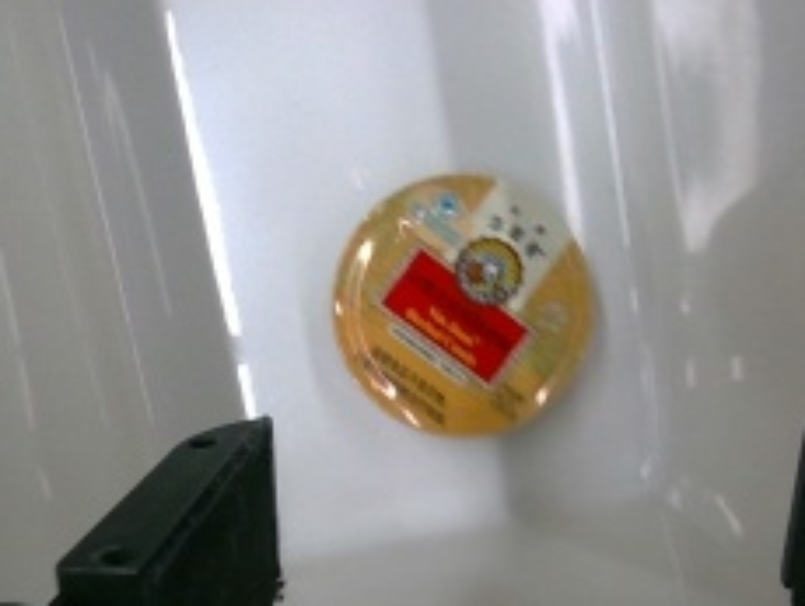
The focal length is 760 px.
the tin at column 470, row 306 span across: 7 centimetres
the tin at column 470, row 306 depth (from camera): 20 centimetres
